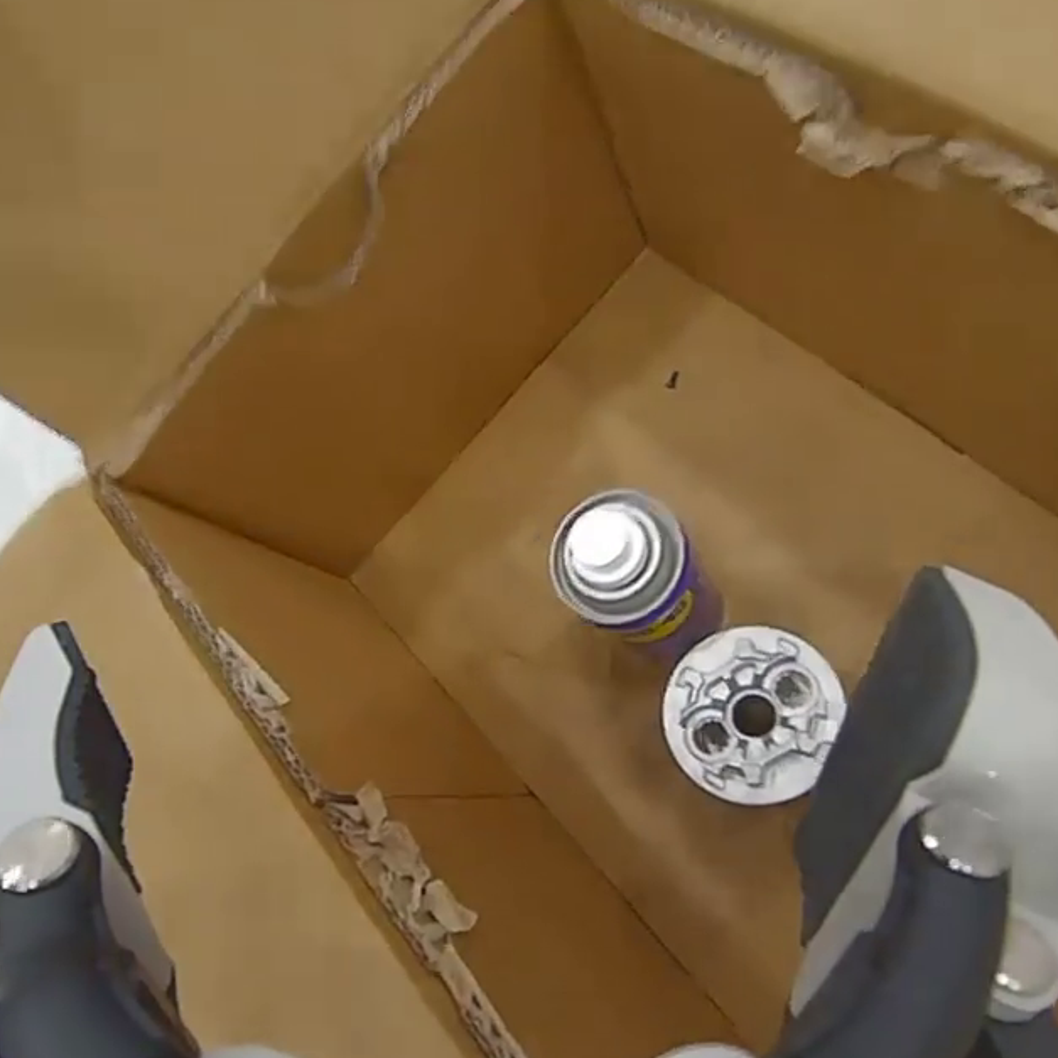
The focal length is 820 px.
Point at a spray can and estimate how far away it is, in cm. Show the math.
Position in the image: (618, 562)
Edges: (578, 617), (686, 539)
Size in the image = sqrt((686 - 578)^2 + (617 - 539)^2) = 133 px
Actual size: about 4.5 cm
Depth = focal length * actual size / size in the image = 820 * 4.5 / 133 = 27.7 cm
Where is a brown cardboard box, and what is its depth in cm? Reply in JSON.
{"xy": [1038, 124], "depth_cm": 17.8}
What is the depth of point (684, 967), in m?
0.30
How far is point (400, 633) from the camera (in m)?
0.39
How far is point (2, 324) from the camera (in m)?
0.26
